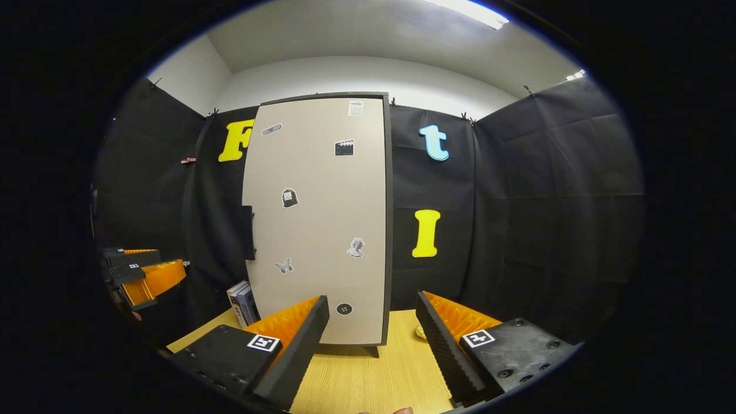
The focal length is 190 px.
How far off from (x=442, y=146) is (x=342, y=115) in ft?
2.57

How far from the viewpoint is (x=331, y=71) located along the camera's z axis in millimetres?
1017

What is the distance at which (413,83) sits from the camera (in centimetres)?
106.0

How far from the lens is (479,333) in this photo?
0.206 ft

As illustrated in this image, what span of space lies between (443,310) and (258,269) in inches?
14.63

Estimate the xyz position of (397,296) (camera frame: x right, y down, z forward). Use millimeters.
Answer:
(164, 561, 915)

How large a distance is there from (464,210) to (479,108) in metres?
0.96

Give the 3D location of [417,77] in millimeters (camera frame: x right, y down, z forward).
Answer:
(381, -1122, 1073)

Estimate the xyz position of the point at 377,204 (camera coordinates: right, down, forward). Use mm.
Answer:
(18, -7, 370)

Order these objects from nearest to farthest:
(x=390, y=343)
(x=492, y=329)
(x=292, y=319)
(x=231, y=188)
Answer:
1. (x=492, y=329)
2. (x=292, y=319)
3. (x=390, y=343)
4. (x=231, y=188)

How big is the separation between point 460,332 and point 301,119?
0.46m

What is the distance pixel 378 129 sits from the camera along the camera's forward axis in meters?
0.39

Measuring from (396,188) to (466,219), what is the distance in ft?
1.49

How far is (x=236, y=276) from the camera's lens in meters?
0.72

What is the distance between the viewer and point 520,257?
1.962 ft

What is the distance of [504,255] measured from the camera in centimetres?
69.5

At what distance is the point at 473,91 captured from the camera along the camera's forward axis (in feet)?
3.61

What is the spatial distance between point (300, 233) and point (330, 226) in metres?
0.06

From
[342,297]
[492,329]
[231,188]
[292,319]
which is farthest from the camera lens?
[231,188]

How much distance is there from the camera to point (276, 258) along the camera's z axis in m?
0.33

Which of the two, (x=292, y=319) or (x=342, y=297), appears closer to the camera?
(x=292, y=319)

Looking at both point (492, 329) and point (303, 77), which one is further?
point (303, 77)

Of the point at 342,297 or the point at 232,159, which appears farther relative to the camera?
the point at 232,159
